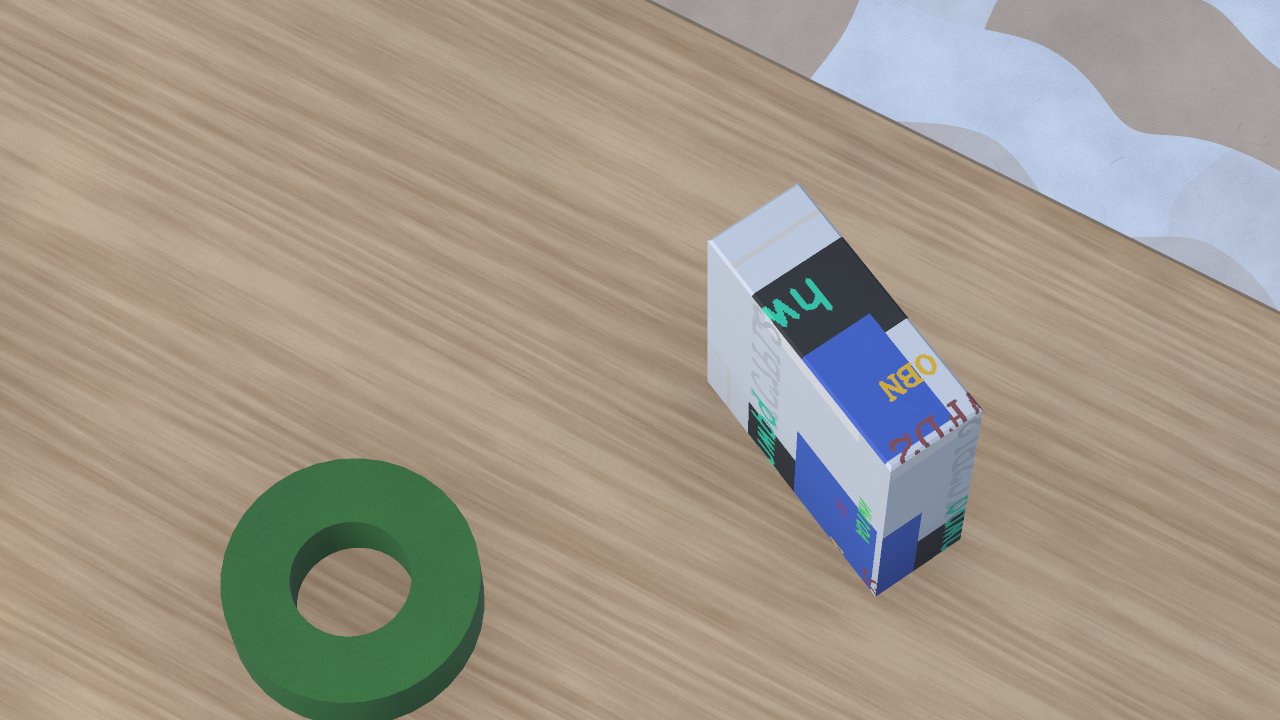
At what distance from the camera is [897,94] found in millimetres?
1720

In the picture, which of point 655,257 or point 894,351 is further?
point 655,257

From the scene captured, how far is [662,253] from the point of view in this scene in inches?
40.06

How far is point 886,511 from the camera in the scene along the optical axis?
919 millimetres

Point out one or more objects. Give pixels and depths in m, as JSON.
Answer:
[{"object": "box", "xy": [839, 389], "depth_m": 0.902}]

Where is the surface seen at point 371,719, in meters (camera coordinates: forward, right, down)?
(0.960, -0.070, 0.094)

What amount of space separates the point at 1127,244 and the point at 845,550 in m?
0.123

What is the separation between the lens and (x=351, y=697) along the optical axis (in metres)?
0.946

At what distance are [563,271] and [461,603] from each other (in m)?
0.109

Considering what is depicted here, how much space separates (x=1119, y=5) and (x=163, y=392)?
32.89 inches

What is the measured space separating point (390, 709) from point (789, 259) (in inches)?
6.29

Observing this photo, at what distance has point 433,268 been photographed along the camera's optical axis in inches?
40.04

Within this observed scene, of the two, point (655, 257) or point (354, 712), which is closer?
point (354, 712)

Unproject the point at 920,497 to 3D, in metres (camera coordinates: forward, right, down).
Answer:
(0.927, 0.071, 0.035)

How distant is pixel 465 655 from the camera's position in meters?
0.965

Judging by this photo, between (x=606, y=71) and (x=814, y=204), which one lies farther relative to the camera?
(x=606, y=71)

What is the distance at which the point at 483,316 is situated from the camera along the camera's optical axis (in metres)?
1.011

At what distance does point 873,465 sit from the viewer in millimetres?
904
